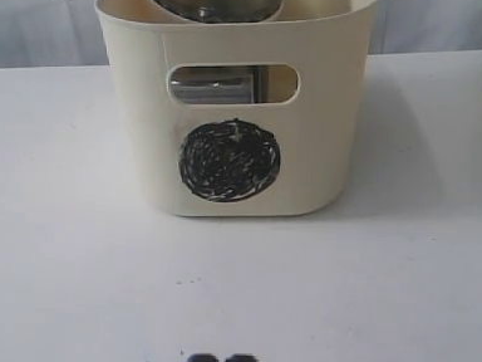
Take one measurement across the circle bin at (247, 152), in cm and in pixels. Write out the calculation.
Actual size: about 15.5 cm
Opposite edges: (117, 88), (360, 88)
Size in the image = 360 - 117 = 243 px
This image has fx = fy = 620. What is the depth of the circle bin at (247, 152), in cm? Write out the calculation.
Distance = focal length * actual size / size in the image = 620 * 15.5 / 243 = 39.5 cm
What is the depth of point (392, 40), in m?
0.736
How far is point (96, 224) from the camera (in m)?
0.446
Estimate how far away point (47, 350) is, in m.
0.343
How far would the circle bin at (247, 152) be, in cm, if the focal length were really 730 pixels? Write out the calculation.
Distance = focal length * actual size / size in the image = 730 * 15.5 / 243 = 46.6 cm
